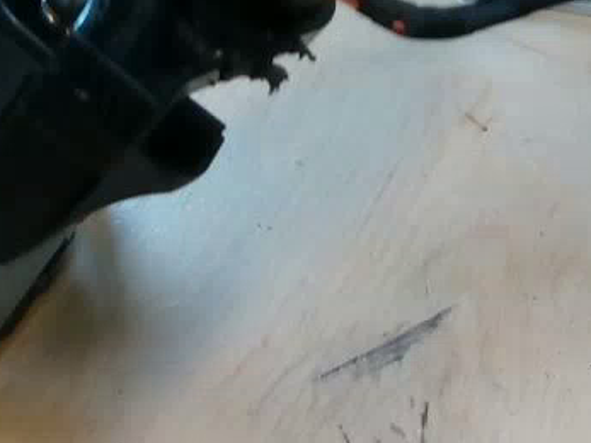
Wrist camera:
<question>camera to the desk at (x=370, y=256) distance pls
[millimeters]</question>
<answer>461</answer>
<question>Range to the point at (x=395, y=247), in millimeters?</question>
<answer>465</answer>
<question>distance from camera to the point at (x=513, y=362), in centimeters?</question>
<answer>41.6</answer>
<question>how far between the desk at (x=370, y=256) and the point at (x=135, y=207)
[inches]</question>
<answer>4.5</answer>
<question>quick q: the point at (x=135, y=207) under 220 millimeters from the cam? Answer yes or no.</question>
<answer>no</answer>
